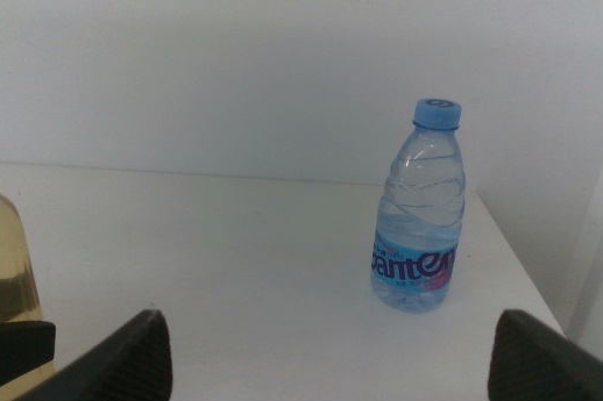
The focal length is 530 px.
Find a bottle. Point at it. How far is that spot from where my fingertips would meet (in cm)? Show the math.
Where the fingertips would meet: pixel (333, 347), depth ~ 11.9 cm
Bottle: pixel (421, 203), depth ~ 36.9 cm
Ahead = object depth - fingertip depth = 36.9 - 11.9 = 25.0 cm
Right of the fingertips ~ 7.6 cm
Down from the fingertips ~ -3.4 cm
Straight-line distance = sqrt(ahead**2 + right**2 + down**2) = sqrt(25.0**2 + 7.6**2 + (-3.4)**2) = 26.3 cm
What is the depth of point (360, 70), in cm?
57.7
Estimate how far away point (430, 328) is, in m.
0.397
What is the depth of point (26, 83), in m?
0.605
